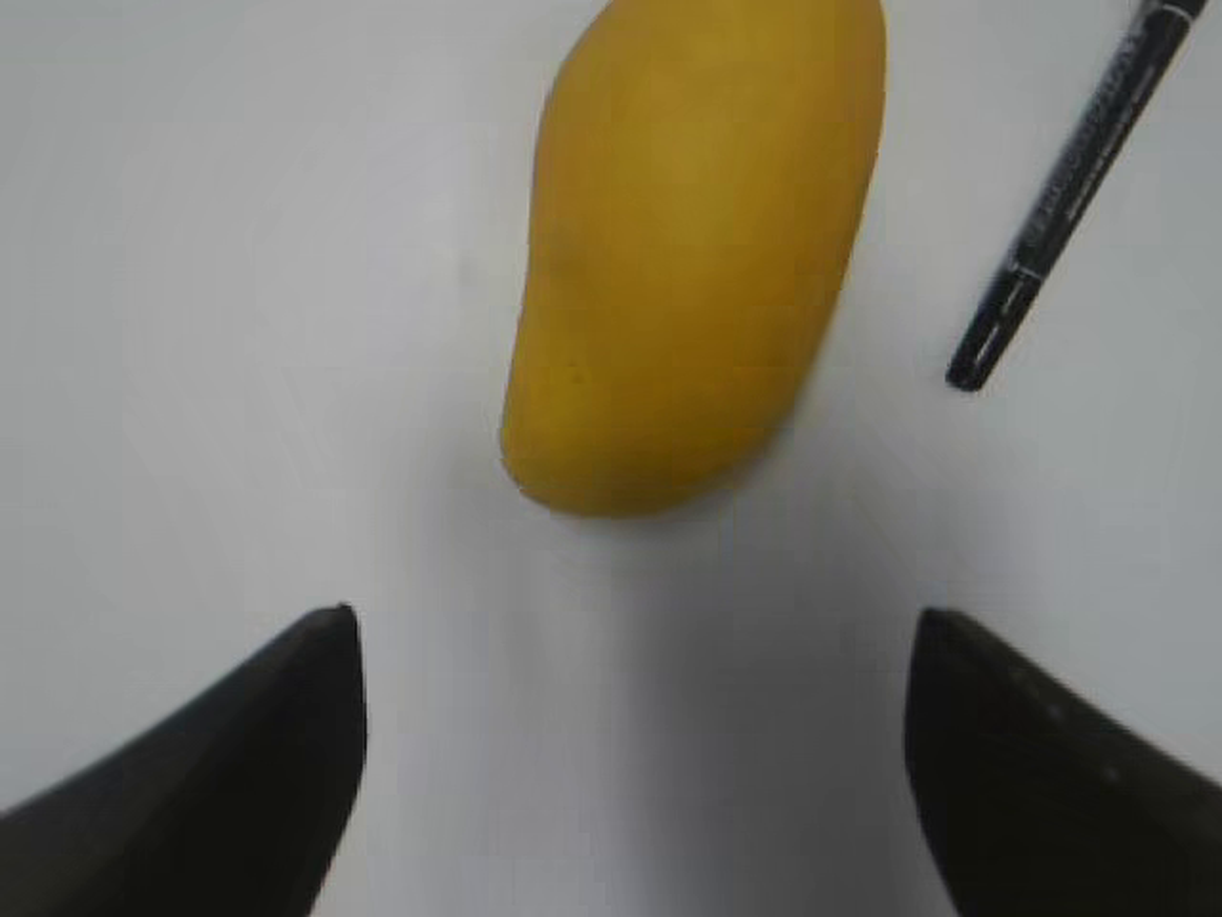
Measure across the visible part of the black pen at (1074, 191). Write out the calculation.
True size ~ 1.0 cm
Edges: (1048, 176), (1091, 201)
Apparent size = sqrt((1091 - 1048)**2 + (201 - 176)**2) = 50 px
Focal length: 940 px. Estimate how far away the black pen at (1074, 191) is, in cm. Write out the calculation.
Distance from the camera = focal length * true size / apparent size = 940 * 1.0 / 50 = 18.8 cm
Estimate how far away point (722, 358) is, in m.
0.17
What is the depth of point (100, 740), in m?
0.22
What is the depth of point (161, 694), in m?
0.22
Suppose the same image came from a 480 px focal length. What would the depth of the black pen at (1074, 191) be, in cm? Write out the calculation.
Distance from the camera = focal length * true size / apparent size = 480 * 1.0 / 50 = 9.6 cm
